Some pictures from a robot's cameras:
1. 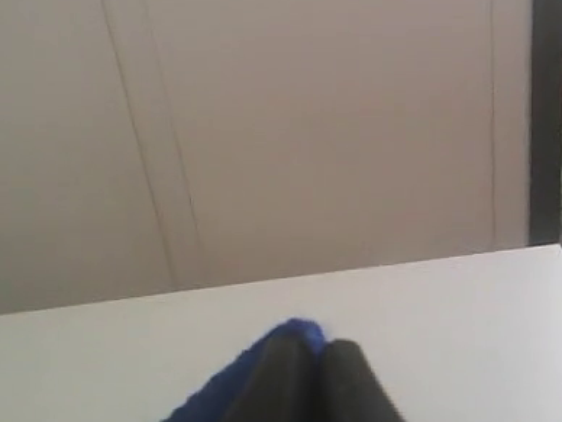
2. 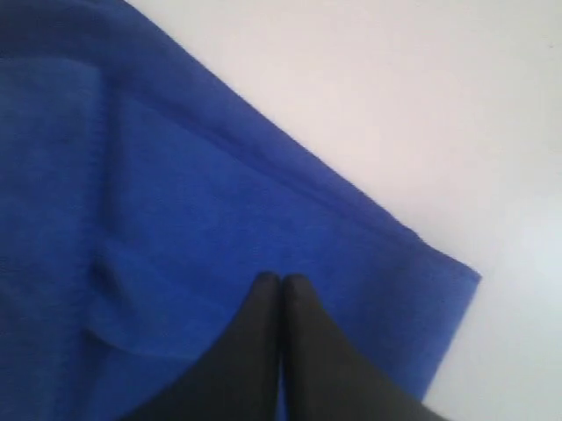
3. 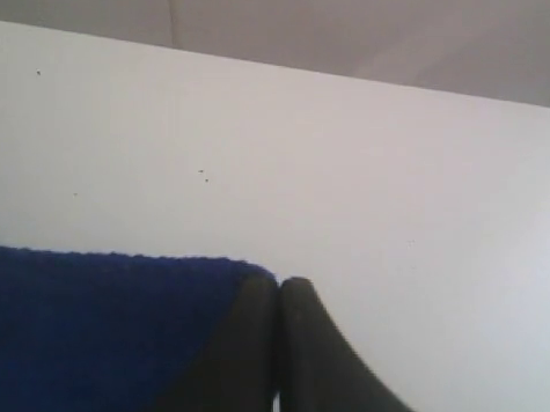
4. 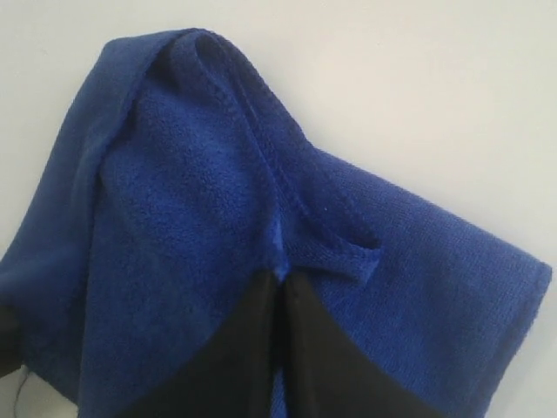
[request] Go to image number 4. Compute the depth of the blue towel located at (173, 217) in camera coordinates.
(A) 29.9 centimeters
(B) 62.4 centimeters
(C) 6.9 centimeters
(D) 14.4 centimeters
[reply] D
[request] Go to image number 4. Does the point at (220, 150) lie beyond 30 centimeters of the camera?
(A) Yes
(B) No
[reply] B
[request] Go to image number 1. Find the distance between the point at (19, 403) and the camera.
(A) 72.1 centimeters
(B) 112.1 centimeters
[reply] A
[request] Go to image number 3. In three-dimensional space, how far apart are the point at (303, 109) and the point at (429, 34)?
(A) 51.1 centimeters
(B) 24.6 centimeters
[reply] A
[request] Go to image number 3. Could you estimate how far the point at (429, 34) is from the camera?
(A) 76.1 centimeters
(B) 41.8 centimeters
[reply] A
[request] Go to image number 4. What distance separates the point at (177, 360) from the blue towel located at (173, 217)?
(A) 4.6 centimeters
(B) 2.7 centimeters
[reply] A
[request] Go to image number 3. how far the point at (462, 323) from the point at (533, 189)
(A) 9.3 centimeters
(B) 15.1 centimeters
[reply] A
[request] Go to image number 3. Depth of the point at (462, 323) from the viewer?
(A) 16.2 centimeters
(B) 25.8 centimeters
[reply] B
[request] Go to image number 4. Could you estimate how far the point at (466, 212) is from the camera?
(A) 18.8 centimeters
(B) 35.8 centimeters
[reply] A
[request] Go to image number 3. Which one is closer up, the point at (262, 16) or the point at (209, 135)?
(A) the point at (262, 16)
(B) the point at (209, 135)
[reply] B
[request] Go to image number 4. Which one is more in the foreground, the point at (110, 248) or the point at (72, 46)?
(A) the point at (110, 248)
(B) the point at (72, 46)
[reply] A
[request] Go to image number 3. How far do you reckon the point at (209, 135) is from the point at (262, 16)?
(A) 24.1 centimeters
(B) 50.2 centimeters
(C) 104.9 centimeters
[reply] B
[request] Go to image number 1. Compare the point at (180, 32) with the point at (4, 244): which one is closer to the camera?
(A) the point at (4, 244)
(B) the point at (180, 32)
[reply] B
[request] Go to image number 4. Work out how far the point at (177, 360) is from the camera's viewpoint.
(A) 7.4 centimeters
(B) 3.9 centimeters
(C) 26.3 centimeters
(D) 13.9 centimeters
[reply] D
